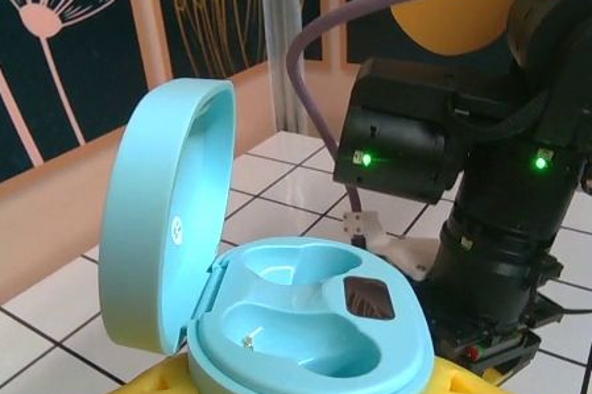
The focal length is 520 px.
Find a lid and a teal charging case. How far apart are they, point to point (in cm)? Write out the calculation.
Lid: pixel (172, 170), depth ≈ 7.3 cm
Teal charging case: pixel (306, 335), depth ≈ 8.6 cm
Difference in the image plane ≈ 3.3 cm
Depth difference = 8.6 − 7.3 = 1.3 cm
Distance = √(difference in the image plane² + depth difference²) = √(3.3² + 1.3²) = 3.5 cm
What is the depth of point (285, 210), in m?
0.643
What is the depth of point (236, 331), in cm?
8.6
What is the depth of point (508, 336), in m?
0.291
